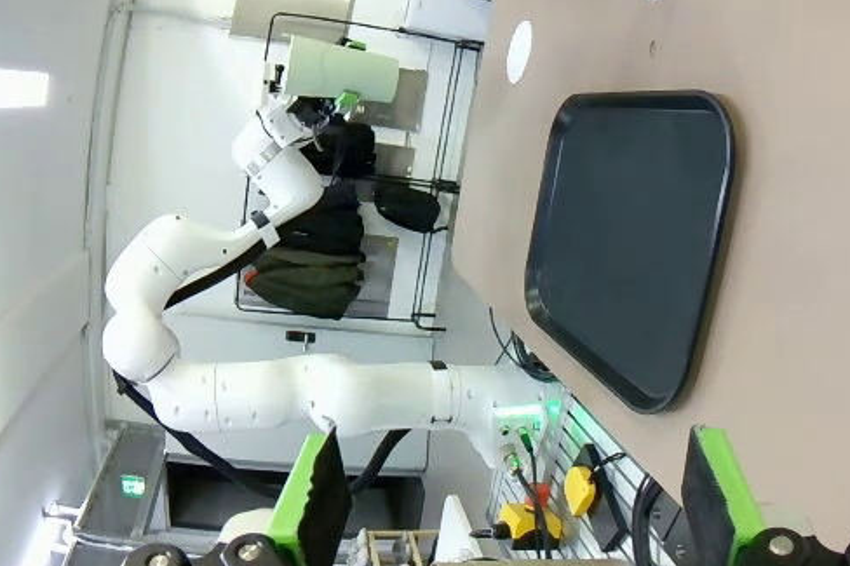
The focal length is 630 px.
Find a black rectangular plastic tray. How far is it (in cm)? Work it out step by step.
Position in the image: (638, 169)
Edges: (601, 380), (652, 92)
Size in pixels = sqrt((652 - 601)^2 + (380 - 92)^2) = 292 px
Physical size ≈ 26.5 cm
Depth = focal length * physical size / size in pixels = 630 * 26.5 / 292 = 57.2 cm
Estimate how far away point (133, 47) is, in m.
3.673
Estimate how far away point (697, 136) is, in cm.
47.9
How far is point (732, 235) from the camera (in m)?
0.436
